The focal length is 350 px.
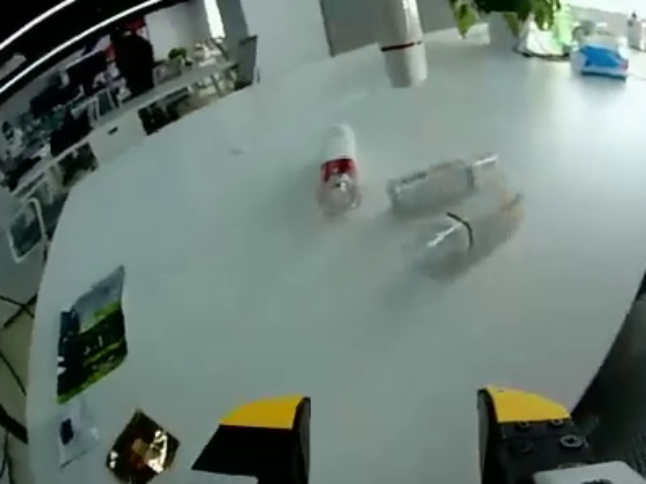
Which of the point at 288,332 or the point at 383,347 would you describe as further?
the point at 288,332

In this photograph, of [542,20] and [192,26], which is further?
[192,26]

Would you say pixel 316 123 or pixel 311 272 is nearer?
pixel 311 272

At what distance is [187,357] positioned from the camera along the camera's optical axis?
0.255 m

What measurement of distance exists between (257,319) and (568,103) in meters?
0.567

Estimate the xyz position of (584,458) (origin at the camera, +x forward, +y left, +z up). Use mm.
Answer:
(51, -57, -52)

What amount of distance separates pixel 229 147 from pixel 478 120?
428mm

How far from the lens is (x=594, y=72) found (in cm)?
53.2

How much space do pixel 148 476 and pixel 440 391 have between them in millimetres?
210

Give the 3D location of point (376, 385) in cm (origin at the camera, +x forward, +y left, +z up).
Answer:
(19.7, -3.0, -8.7)

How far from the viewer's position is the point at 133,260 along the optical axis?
394 mm

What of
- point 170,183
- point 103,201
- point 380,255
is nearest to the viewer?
point 380,255

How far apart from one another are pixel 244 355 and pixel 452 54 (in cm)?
96.6

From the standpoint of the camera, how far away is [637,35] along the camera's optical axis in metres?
0.769

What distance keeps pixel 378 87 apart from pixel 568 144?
1.468 ft

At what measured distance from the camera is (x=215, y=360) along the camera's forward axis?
0.806 feet

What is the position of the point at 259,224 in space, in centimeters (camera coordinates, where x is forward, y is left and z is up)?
(37.3, 7.0, 1.8)

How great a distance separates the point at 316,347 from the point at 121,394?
0.181m

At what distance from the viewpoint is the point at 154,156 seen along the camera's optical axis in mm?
749

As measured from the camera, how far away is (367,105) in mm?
605

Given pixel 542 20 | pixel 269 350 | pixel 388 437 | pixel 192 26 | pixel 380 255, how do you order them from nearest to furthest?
pixel 388 437
pixel 269 350
pixel 380 255
pixel 542 20
pixel 192 26

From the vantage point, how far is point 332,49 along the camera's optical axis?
3.348 metres

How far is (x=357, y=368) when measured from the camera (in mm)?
210
